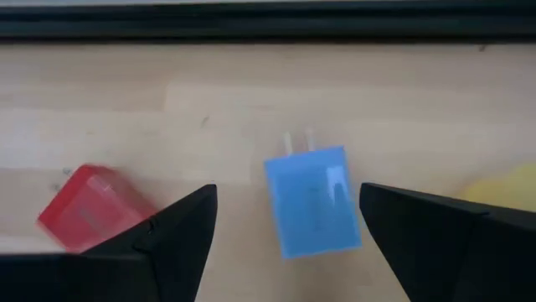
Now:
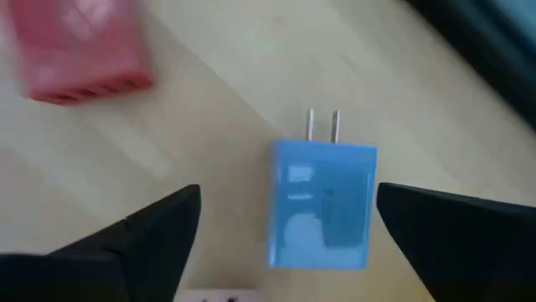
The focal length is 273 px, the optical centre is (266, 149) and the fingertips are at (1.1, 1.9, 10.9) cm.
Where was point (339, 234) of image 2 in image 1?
[329, 220]
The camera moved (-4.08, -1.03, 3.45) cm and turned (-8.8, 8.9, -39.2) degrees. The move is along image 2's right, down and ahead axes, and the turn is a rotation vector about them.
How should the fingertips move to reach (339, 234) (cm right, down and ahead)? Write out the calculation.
Match in image 1: (329, 220)
Lens distortion: small
Without the rotation = (329, 220) rotated by (8.8, -8.9, 39.2) degrees = (245, 188)
Disparity in x = 245 - 339 = -94 px
Pixels from centre = 245 - 266 = -21 px
Depth = (focal length * move right - pixels from centre * move ahead) / disparity = (273 * (-4.08) - (-21) * 3.45) / (-94) = (-1113.84 - (-72.45)) / (-94) = -1041.39 / (-94) = 11.1 cm
Right of the camera = (x - centre x) * depth / focal length = (339 - 266) * 11.1 / 273 = 3.0 cm
Down from the camera = (y - centre y) * depth / focal length = (234 - 149) * 11.1 / 273 = 3.5 cm
From the fingertips = (right, down, depth) - fingertips = (3.0, 3.5, 11.1) - (1.1, 1.9, 10.9) = (1.9, 1.6, 0.2) cm
Would closing now pinch that exact spot? maybe
